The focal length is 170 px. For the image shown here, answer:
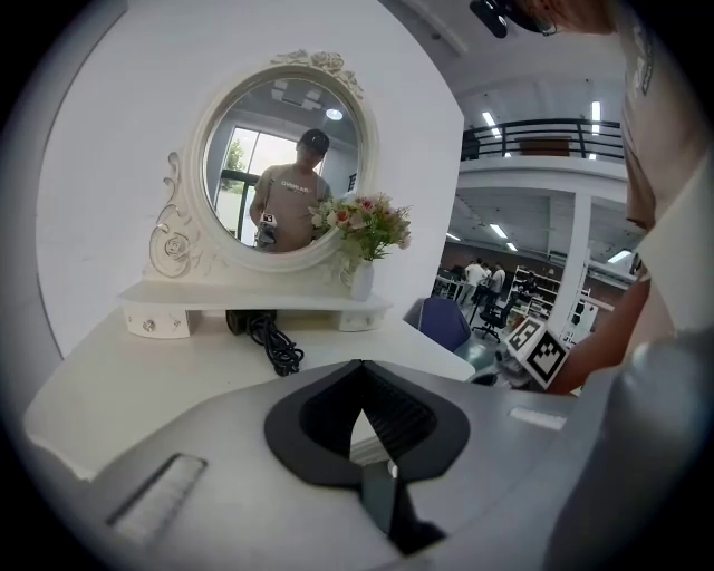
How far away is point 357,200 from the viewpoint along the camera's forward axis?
391 millimetres

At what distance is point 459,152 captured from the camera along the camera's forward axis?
2.521 feet

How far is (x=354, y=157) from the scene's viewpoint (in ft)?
1.544

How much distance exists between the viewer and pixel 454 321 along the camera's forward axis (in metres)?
0.896

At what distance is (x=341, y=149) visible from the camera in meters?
0.446

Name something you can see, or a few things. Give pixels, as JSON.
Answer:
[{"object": "tabletop", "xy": [167, 378]}, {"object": "small shelf drawers", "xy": [156, 323]}]

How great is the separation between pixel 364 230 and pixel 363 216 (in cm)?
3.5

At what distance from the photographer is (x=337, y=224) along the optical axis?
16.30 inches

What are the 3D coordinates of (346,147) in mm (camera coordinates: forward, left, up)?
(449, 39, 429)

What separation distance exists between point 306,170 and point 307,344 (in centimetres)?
48.3

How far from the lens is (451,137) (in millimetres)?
696

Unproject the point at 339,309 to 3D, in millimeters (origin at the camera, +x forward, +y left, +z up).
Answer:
(444, 50, -71)

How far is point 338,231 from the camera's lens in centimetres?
47.9

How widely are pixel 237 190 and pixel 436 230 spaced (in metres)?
0.878

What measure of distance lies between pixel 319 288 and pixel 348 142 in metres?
0.481

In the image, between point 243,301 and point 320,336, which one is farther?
point 320,336

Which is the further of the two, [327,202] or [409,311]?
[409,311]

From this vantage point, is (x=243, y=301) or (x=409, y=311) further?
(x=409, y=311)
